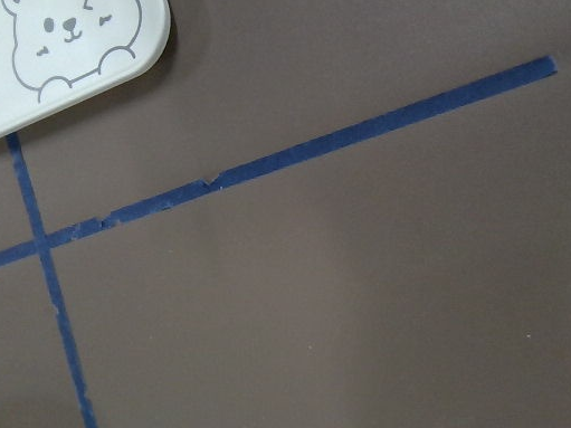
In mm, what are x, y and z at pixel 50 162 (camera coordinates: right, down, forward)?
(-154, -34, 347)

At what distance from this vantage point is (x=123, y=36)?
32.1 cm

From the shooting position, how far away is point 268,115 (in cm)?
29.5

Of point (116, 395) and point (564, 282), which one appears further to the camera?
point (116, 395)

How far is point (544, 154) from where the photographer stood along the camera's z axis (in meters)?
0.247

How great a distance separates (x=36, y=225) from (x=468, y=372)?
28.7 cm

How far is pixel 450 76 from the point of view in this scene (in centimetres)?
26.0

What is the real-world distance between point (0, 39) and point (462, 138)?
0.307 metres

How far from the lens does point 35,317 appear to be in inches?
14.10

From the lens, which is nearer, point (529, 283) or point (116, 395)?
point (529, 283)

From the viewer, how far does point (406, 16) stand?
0.874 ft

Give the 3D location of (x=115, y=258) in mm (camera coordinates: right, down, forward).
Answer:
(-108, 28, 334)

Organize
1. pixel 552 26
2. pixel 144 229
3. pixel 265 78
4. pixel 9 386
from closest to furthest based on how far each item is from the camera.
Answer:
pixel 552 26, pixel 265 78, pixel 144 229, pixel 9 386

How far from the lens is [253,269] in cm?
30.2

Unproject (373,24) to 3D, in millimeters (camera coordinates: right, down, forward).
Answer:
(47, -101, 272)

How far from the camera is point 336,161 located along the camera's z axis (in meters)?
0.282

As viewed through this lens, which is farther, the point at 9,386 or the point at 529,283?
the point at 9,386

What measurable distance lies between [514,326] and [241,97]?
0.192m

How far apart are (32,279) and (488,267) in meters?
0.292

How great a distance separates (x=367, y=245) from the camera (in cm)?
27.9

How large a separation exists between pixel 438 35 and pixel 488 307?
142 millimetres

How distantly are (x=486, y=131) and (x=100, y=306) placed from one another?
0.843 feet

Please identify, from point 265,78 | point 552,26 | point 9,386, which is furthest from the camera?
point 9,386
